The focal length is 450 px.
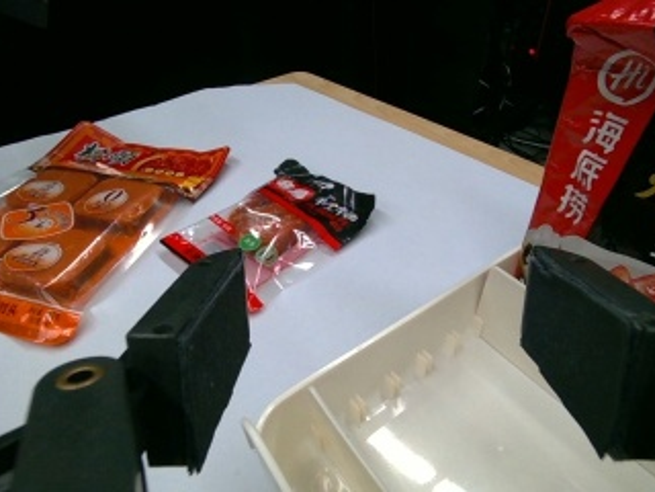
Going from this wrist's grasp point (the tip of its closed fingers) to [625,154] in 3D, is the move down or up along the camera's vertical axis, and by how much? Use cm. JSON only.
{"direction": "up", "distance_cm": 4.9}

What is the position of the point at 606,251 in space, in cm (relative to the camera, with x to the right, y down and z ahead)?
(13.7, 0.2, 21.1)

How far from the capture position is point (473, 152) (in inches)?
19.92

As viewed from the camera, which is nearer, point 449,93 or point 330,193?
point 330,193

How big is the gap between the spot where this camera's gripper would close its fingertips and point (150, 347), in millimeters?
61

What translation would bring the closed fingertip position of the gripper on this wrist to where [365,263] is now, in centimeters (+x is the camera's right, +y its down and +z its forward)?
(1.6, 0.7, 23.9)

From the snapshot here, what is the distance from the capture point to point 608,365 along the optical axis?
70 mm

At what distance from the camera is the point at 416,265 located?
348 mm

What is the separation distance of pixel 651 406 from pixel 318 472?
19.0 cm

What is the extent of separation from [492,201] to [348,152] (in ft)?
0.54

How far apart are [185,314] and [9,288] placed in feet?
1.04

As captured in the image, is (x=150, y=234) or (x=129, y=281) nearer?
(x=129, y=281)

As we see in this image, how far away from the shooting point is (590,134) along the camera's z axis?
21.5 centimetres

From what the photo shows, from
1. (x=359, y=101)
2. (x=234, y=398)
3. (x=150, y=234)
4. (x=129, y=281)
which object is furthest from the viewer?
(x=359, y=101)

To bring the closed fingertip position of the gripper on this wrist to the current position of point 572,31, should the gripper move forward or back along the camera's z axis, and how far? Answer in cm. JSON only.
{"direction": "forward", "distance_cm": 8.8}

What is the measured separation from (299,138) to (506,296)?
33.3cm

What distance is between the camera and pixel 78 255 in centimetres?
33.8

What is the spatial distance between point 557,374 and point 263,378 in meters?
0.21

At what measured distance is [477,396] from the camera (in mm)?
257

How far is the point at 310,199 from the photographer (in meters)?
0.40

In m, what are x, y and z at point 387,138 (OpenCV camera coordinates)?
(0.071, -0.125, 0.512)

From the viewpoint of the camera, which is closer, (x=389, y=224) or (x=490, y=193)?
(x=389, y=224)

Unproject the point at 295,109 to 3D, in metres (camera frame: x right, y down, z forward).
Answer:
(-0.040, -0.177, 0.581)

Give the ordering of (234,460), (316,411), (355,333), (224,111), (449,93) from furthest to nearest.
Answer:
(449,93), (224,111), (355,333), (234,460), (316,411)

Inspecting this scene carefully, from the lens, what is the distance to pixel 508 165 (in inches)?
19.02

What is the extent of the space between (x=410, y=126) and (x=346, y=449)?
460mm

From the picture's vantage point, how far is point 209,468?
0.767 ft
